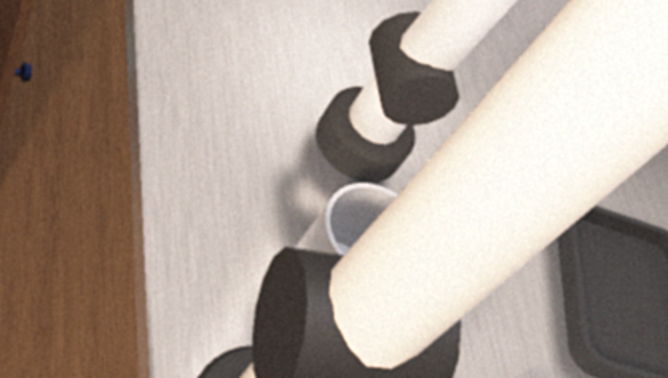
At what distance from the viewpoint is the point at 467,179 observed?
0.382m

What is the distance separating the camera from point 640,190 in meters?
0.928

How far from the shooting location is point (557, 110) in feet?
1.117

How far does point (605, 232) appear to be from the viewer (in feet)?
2.862

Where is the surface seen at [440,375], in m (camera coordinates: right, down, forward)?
(0.052, 0.091, 0.499)

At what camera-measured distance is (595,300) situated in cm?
82.2

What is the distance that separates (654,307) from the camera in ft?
2.775

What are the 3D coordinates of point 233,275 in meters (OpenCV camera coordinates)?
(-0.070, 0.059, 0.696)

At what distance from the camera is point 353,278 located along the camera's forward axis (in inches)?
18.10

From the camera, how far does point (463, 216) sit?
0.391m

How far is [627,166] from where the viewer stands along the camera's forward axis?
35.1 cm
